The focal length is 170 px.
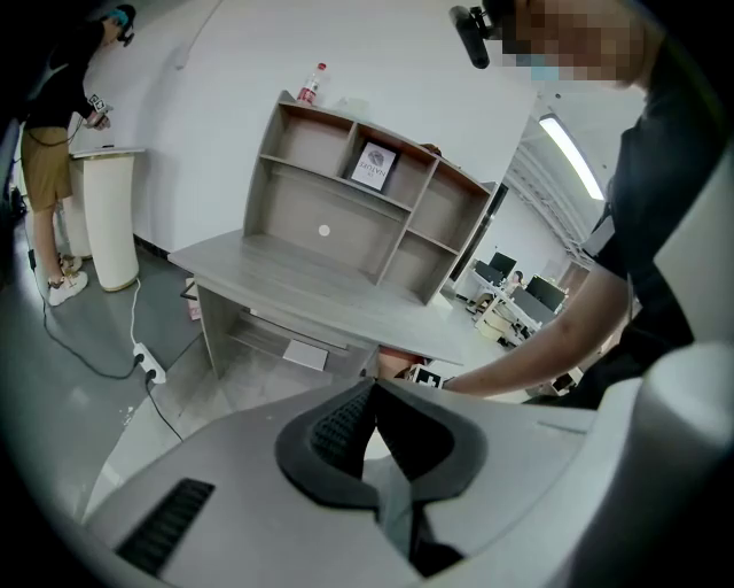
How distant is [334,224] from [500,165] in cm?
82.6

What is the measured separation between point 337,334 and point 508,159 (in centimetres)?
105.0

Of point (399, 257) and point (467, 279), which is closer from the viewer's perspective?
point (399, 257)

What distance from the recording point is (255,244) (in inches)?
24.43

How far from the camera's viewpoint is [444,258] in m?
0.757

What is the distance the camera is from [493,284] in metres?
2.644

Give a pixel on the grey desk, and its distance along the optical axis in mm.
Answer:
(311,281), 563 mm

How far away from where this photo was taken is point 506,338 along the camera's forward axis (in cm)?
269.1

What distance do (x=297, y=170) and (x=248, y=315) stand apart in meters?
0.738

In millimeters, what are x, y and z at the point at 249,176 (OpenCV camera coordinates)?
(-549, -534, 613)

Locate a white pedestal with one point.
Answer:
(109, 219)

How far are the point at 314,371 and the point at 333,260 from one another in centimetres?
71.9

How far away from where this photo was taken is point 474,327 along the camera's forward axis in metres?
2.687

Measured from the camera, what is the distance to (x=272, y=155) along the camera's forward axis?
1.789 ft

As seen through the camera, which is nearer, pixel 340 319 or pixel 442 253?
pixel 340 319

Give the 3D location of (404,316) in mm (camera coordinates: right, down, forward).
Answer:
(128, 87, 622)

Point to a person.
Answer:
(46, 151)

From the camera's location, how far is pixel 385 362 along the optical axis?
577 millimetres

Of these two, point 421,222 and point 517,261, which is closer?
point 421,222

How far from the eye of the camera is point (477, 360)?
1.922 m
